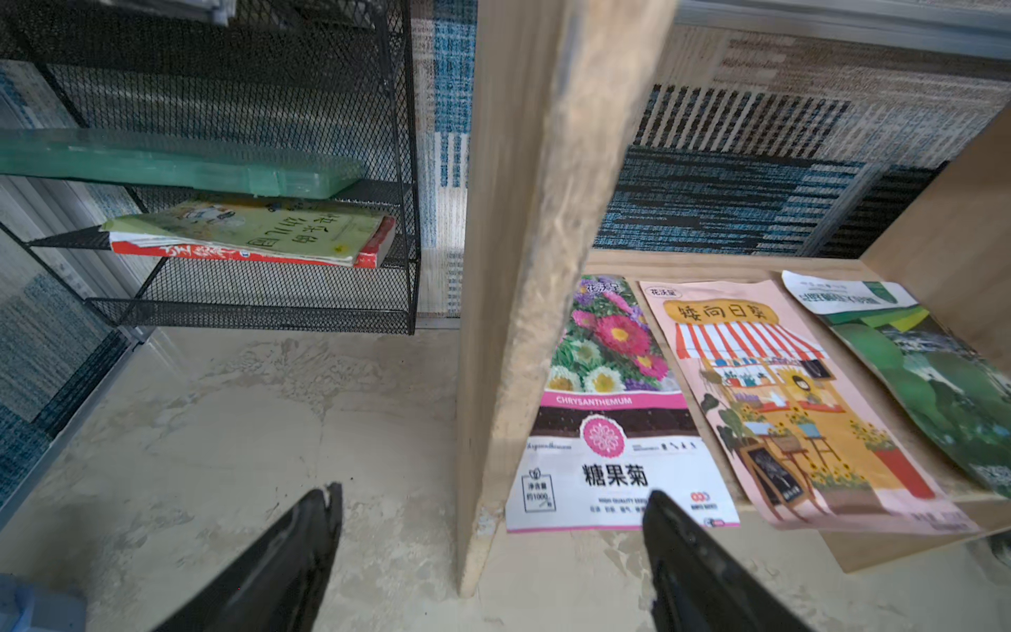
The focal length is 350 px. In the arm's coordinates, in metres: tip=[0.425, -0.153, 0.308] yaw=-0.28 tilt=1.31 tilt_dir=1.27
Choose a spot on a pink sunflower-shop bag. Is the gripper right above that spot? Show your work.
Pink sunflower-shop bag: pixel (788, 404)
Spot straight below the gripper: below the image
Gap right in the image ~ 0.187 m
Gap up in the image ~ 0.084 m
Image right, in the arm's axes = (cos(yaw), sin(yaw)) = (cos(-0.28), sin(-0.28)) = (0.961, -0.276)
Image up, in the arm's axes = (-sin(yaw), cos(yaw)) = (0.276, 0.961)
Move = gap right * image right + gap up * image up = 0.187 * (0.961, -0.276) + 0.084 * (0.276, 0.961) = (0.203, 0.029) m
Goal = tip + move = (0.425, -0.153) + (0.203, 0.029) = (0.628, -0.124) m
Distance to move = sqrt(0.203**2 + 0.029**2) = 0.205 m
Lined up (within 0.02 m)? 0.205 >= 0.02, so no
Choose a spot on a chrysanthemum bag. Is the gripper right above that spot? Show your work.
Chrysanthemum bag: pixel (612, 417)
Spot straight below the gripper: below the image
Gap right in the image ~ 0.076 m
Gap up in the image ~ 0.072 m
Image right, in the arm's axes = (cos(yaw), sin(yaw)) = (cos(-0.28), sin(-0.28)) = (0.961, -0.276)
Image up, in the arm's axes = (-sin(yaw), cos(yaw)) = (0.276, 0.961)
Move = gap right * image right + gap up * image up = 0.076 * (0.961, -0.276) + 0.072 * (0.276, 0.961) = (0.093, 0.048) m
Goal = tip + move = (0.425, -0.153) + (0.093, 0.048) = (0.518, -0.105) m
Distance to move = sqrt(0.093**2 + 0.048**2) = 0.105 m
Lined up (within 0.02 m)? 0.105 >= 0.02, so no
